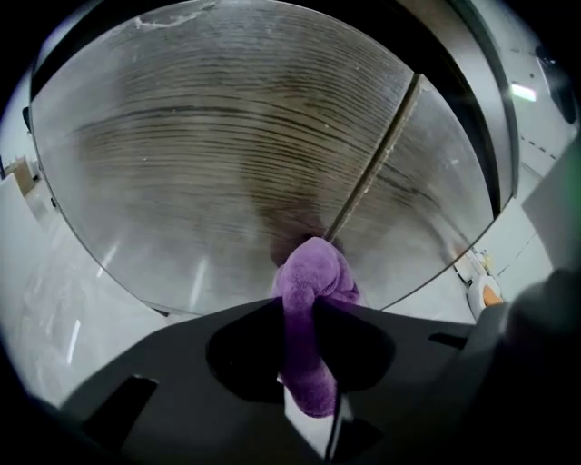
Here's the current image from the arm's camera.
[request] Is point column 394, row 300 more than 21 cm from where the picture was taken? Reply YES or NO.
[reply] YES.
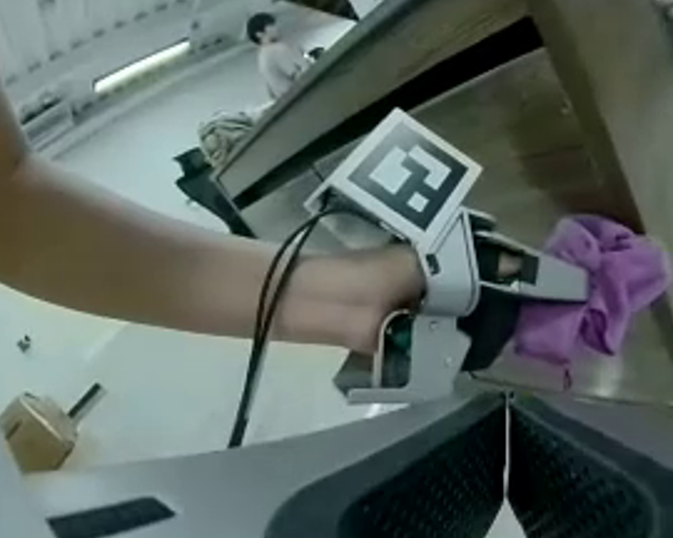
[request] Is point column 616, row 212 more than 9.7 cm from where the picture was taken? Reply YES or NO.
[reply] YES.
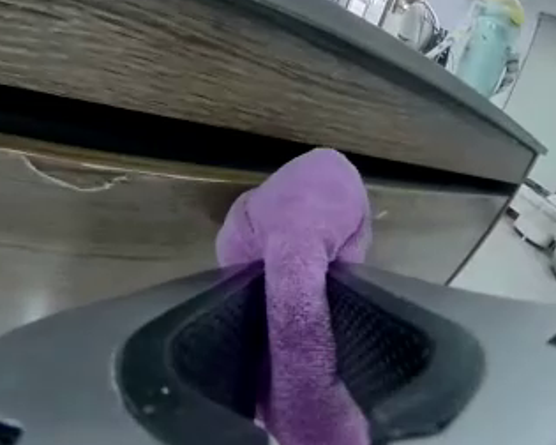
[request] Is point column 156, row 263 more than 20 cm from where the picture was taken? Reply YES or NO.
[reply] NO.
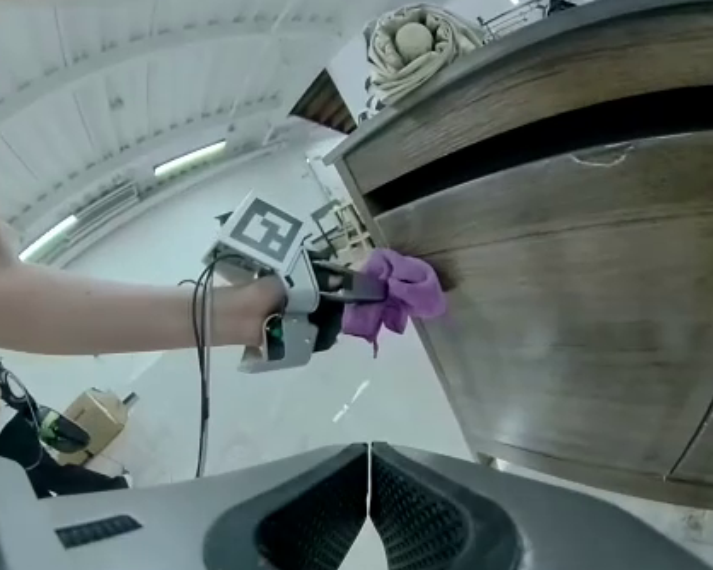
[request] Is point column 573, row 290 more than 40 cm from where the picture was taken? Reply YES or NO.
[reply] NO.
